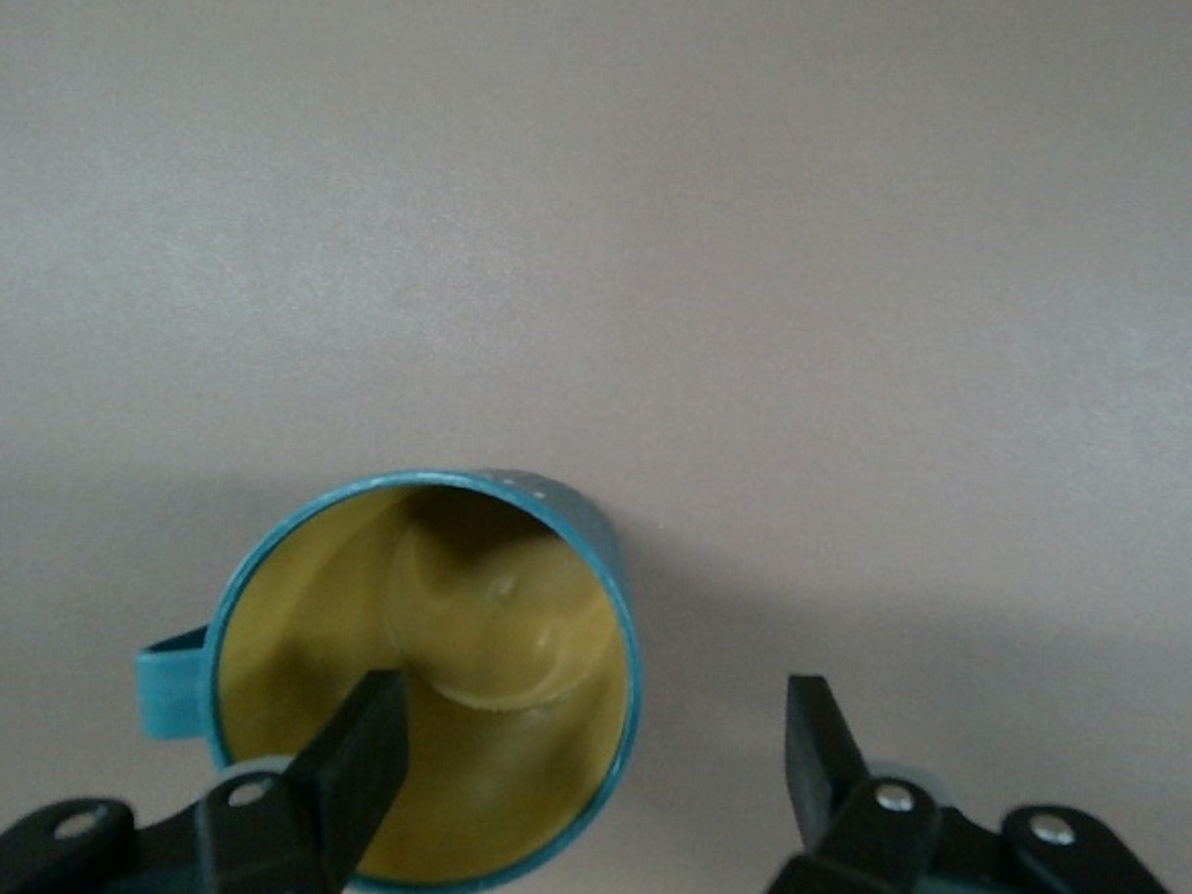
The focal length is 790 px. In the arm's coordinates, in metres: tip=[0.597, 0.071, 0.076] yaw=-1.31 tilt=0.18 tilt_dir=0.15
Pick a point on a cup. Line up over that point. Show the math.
Cup: pixel (437, 681)
Spot straight below the gripper: (612, 626)
Gap right in the picture ~ -0.054 m
Gap up in the picture ~ -0.017 m
Picture right, in the arm's axes = (cos(yaw), sin(yaw)) = (cos(-1.31), sin(-1.31)) = (0.258, -0.966)
Picture up, in the arm's axes = (-sin(yaw), cos(yaw)) = (0.966, 0.258)
Move = gap right * picture right + gap up * picture up = -0.054 * (0.258, -0.966) + (-0.017) * (0.966, 0.258) = (-0.030, 0.048) m
Target = tip + move = (0.597, 0.071) + (-0.030, 0.048) = (0.567, 0.119) m
Length of the move = sqrt((-0.030)**2 + 0.048**2) = 0.057 m
Lined up to begin with (within 0.02 m)? 0.057 >= 0.02, so no
